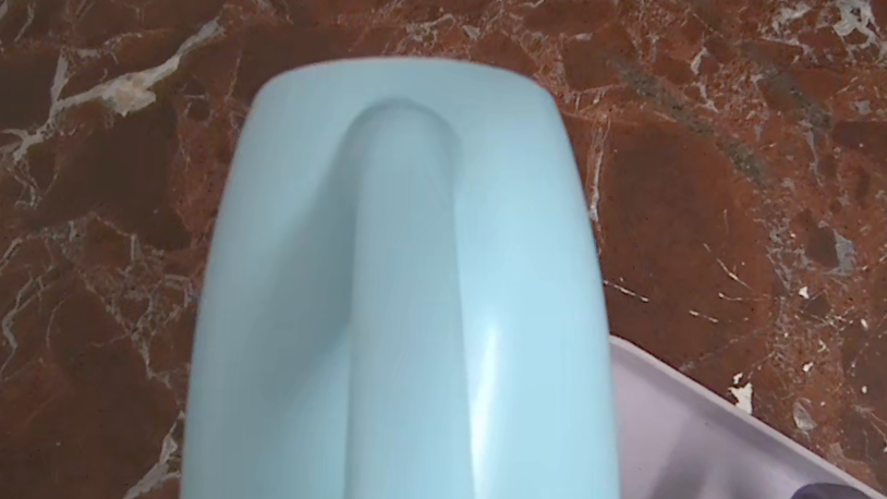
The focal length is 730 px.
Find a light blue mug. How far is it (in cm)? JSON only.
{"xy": [398, 422], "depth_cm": 7.4}
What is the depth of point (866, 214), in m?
0.314
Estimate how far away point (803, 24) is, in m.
0.349
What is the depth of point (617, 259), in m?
0.308
